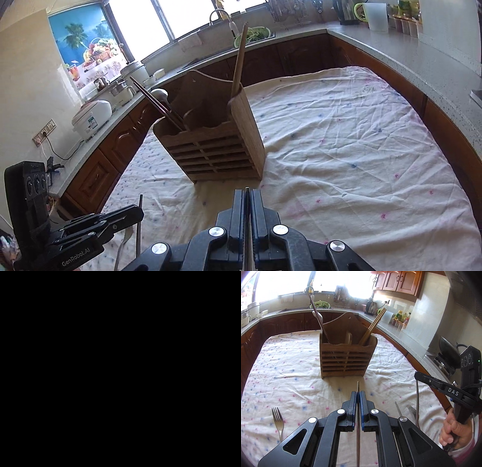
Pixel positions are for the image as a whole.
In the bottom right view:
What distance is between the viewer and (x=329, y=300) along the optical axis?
4.006ft

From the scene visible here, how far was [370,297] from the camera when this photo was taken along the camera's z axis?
146.7cm

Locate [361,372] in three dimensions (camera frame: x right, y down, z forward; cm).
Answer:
(1.3, 0.8, 30.1)

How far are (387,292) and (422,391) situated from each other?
1708 mm

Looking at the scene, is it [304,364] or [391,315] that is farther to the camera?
[391,315]

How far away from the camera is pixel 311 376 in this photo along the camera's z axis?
0.260 metres

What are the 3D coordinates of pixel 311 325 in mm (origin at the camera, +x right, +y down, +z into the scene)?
(-589, -573, 1000)

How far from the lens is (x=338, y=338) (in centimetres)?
25.3

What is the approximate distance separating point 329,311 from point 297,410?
45.73 inches

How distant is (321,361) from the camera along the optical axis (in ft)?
0.738

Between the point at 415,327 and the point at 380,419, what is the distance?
39.29 inches

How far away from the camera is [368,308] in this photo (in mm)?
1144

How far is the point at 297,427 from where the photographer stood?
0.146 meters

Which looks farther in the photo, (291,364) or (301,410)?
(291,364)

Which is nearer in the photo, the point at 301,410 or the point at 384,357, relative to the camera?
the point at 301,410

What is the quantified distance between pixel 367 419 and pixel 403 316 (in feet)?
4.487

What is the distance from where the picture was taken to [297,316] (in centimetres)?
82.7
